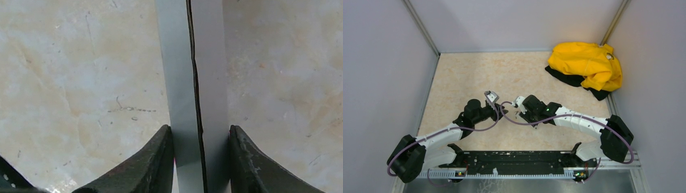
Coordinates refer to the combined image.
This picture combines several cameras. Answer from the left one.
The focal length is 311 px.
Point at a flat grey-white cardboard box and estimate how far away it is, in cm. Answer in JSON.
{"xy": [190, 44], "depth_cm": 11.2}
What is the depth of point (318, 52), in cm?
21.0
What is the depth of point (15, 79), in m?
0.199
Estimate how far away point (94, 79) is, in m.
0.204
